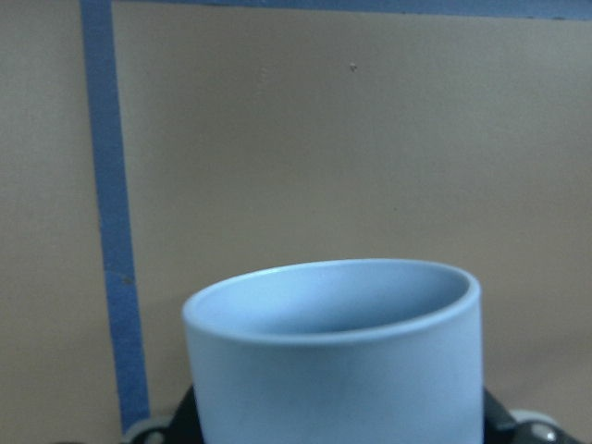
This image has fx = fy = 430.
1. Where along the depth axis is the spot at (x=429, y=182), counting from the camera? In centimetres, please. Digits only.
17
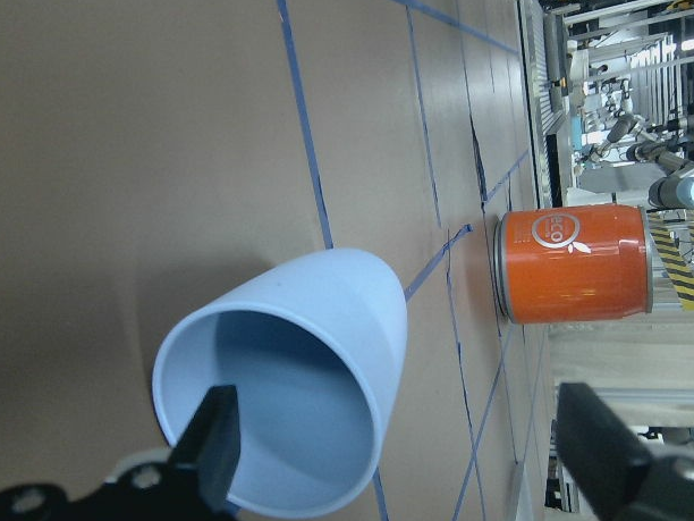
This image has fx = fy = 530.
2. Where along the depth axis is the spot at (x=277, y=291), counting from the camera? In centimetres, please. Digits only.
17
